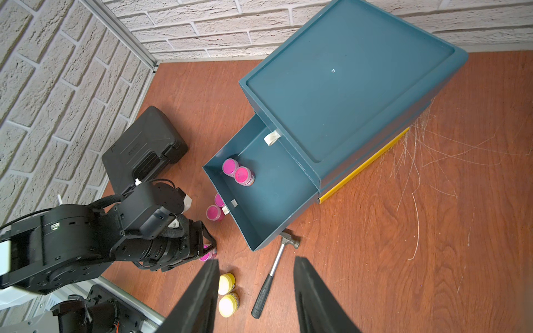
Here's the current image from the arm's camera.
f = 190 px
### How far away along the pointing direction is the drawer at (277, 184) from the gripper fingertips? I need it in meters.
About 0.27 m

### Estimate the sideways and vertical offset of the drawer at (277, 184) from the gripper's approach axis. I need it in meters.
0.04 m to the right, 0.12 m down

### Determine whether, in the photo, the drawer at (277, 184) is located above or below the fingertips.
Above

